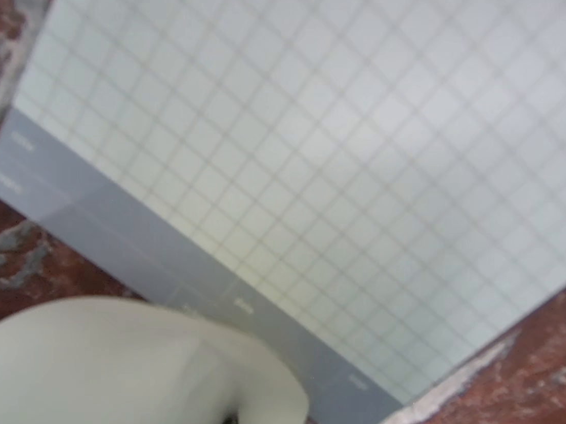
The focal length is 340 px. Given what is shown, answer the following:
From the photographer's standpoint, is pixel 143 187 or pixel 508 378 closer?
pixel 143 187

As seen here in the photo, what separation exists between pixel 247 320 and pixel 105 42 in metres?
0.050

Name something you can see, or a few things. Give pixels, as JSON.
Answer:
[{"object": "curled page", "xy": [76, 415]}]

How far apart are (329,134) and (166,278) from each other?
37 mm

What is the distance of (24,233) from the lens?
0.072 m

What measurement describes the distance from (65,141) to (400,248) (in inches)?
2.31

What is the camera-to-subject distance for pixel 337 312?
66 mm

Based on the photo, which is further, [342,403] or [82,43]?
[342,403]

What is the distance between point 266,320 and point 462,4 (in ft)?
0.179

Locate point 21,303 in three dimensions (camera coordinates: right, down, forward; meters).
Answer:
(-0.065, 0.021, 0.077)

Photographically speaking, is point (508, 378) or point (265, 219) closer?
point (265, 219)

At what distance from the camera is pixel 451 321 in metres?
0.067

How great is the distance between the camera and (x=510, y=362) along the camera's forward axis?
87 mm

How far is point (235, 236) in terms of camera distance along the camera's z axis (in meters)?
0.060

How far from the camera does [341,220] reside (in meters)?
0.060

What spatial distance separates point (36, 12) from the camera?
59 millimetres

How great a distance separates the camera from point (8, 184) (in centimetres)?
5.6

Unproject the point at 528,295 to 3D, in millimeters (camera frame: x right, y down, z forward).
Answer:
(42, 14, 66)
